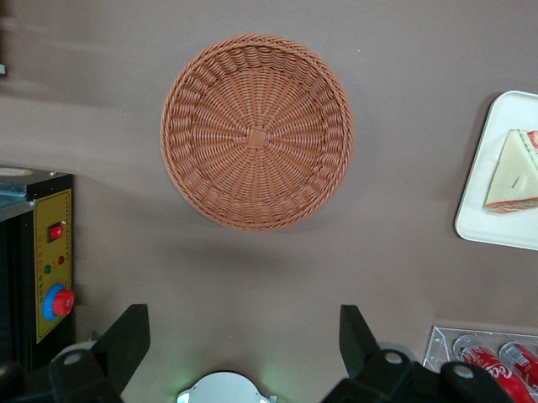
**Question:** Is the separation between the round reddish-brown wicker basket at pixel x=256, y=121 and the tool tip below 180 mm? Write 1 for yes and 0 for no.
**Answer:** 0

